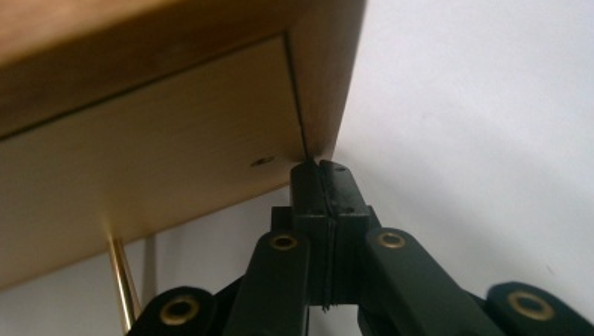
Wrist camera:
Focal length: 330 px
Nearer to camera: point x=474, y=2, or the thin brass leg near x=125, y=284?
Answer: thin brass leg near x=125, y=284
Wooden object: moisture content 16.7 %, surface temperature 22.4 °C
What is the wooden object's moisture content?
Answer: The wooden object's moisture content is 16.7 %.
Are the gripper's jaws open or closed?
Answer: Closed
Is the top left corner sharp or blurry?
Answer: Blurry
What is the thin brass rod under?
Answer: The thin brass rod is under the wooden object.
